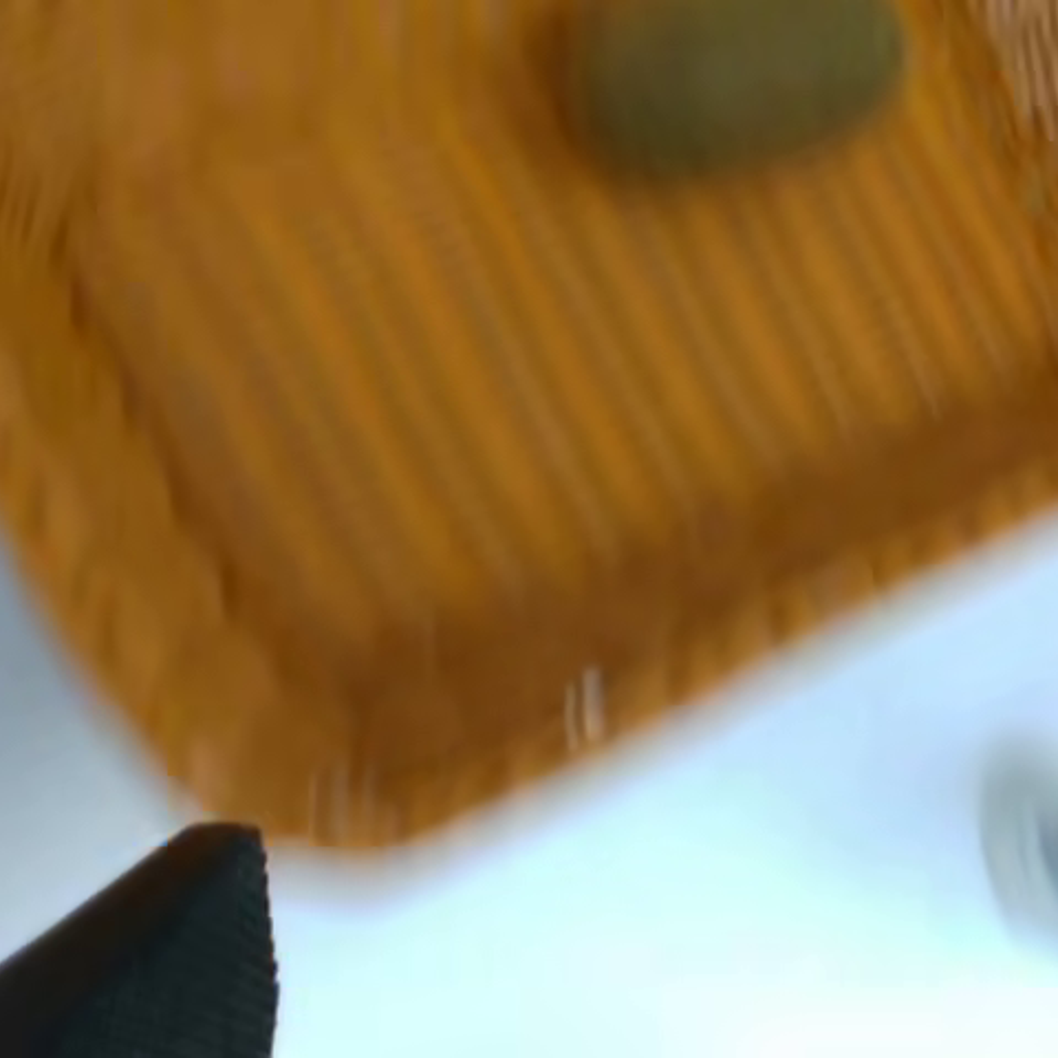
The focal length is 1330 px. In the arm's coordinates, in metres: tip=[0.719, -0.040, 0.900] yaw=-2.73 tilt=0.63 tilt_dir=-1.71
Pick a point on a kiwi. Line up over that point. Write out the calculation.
Kiwi: at (688, 87)
Going straight down, the gripper lands at: (425, 782)
Gap right in the picture ≈ 0.061 m
Gap up in the picture ≈ 0.155 m
Picture right, in the arm's axes = (cos(yaw), sin(yaw)) = (cos(-2.73), sin(-2.73)) = (-0.916, -0.400)
Picture up, in the arm's axes = (-sin(yaw), cos(yaw)) = (0.400, -0.916)
Move = gap right × picture right + gap up × picture up = 0.061 × (-0.916, -0.400) + 0.155 × (0.400, -0.916) = (0.006, -0.166) m
Target = tip + move = (0.719, -0.040) + (0.006, -0.166) = (0.725, -0.206) m
Distance to move = √(0.006² + (-0.166)²) = 0.166 m
Lined up already (within 0.02 m)? 0.166 ≥ 0.02, so no
